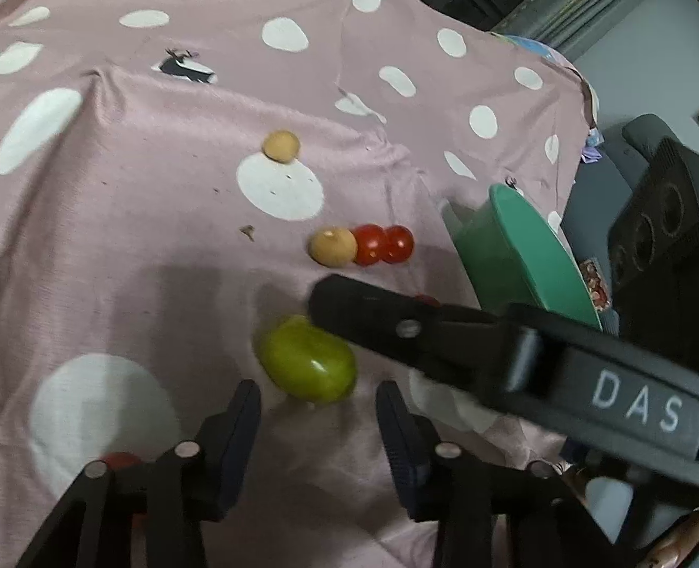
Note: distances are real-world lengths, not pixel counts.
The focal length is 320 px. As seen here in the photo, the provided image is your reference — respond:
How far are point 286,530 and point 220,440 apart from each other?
55 millimetres

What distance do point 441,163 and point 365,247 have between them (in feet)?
0.91

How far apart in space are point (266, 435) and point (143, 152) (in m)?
0.19

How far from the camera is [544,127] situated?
1.779 feet

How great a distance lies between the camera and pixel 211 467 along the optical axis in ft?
0.22

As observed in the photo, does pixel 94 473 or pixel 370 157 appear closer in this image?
pixel 94 473

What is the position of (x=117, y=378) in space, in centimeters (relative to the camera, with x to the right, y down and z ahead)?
(-9.7, 3.8, 10.4)

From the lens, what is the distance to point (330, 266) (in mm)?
197

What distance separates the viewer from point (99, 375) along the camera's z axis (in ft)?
0.33

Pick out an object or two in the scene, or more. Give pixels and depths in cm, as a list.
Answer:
- tan fruit [333,247]: 18.8 cm
- pink spotted cloth [112,227]: 13.4 cm
- green fruit [308,360]: 12.8 cm

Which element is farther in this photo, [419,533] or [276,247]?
[276,247]

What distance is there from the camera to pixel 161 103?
0.17m

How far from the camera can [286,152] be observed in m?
0.22

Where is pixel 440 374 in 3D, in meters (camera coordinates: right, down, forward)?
(0.023, 0.022, 0.075)

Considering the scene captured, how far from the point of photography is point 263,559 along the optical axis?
7.8 centimetres

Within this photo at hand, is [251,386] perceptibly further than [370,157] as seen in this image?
No

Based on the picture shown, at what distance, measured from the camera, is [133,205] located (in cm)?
14.7

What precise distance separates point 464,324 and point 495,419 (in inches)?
6.11
